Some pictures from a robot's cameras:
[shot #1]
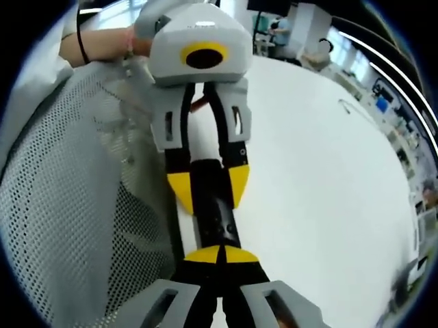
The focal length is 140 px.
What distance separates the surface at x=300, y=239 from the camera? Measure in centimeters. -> Relative to the camera, the surface at x=300, y=239 sits at a depth of 14.5 cm.
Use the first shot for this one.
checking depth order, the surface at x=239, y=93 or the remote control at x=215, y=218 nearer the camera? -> Of the two, the surface at x=239, y=93 and the remote control at x=215, y=218, the one nearest the camera is the surface at x=239, y=93.
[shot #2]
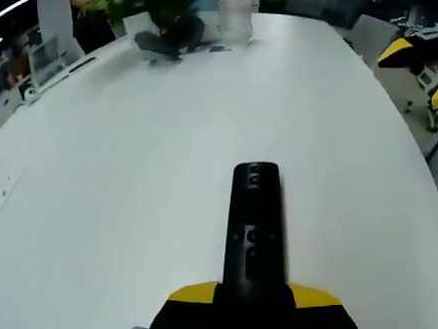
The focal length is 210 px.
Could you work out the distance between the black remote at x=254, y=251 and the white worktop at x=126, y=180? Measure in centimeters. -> The black remote at x=254, y=251 and the white worktop at x=126, y=180 are 14.3 cm apart.
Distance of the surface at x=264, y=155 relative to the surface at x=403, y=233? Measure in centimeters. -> The vector from the surface at x=403, y=233 to the surface at x=264, y=155 has a length of 15.1 cm.
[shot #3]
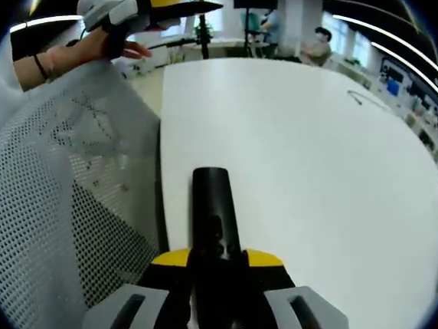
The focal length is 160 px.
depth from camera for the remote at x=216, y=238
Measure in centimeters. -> The remote at x=216, y=238 lies at roughly 10.8 cm from the camera.
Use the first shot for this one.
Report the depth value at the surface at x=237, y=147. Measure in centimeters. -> Measured from the camera, the surface at x=237, y=147 is 12.9 cm away.
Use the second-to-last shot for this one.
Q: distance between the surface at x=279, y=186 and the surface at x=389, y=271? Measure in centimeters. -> Going straight from the surface at x=279, y=186 to the surface at x=389, y=271 covers 11.4 cm.
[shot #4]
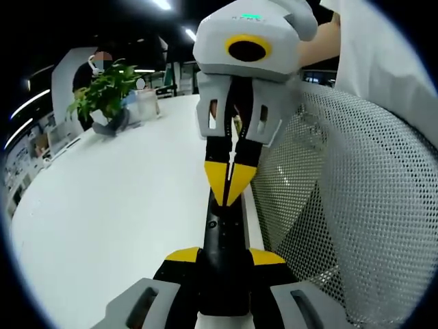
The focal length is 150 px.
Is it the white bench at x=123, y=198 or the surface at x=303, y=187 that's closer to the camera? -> Of the surface at x=303, y=187 and the white bench at x=123, y=198, the one nearer the lens is the surface at x=303, y=187.
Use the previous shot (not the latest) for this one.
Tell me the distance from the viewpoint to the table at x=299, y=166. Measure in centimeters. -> From the lens, the table at x=299, y=166 is about 18.7 cm away.
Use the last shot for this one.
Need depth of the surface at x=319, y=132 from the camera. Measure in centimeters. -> The surface at x=319, y=132 lies at roughly 14.4 cm from the camera.
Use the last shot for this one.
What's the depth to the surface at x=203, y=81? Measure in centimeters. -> The estimated depth of the surface at x=203, y=81 from the camera is 9.6 cm.
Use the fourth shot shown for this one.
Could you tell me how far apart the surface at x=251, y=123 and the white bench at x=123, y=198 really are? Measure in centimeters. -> The actual distance between the surface at x=251, y=123 and the white bench at x=123, y=198 is close to 20.3 cm.
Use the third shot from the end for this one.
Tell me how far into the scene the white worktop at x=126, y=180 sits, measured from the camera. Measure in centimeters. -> The depth at the white worktop at x=126, y=180 is 19.5 cm.
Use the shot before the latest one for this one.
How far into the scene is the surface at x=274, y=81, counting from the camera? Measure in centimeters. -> The surface at x=274, y=81 appears at a camera distance of 40.4 cm.
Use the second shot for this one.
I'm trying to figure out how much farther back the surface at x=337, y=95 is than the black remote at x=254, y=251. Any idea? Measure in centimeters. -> The difference in camera distance, the surface at x=337, y=95 minus the black remote at x=254, y=251, is 16.9 cm.
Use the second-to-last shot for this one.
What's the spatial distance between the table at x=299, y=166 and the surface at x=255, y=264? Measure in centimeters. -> Taking depth into account, the table at x=299, y=166 and the surface at x=255, y=264 are 14.4 cm apart.
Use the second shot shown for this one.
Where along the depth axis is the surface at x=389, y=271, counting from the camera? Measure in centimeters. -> Looking through the camera, the surface at x=389, y=271 is about 10.6 cm away.
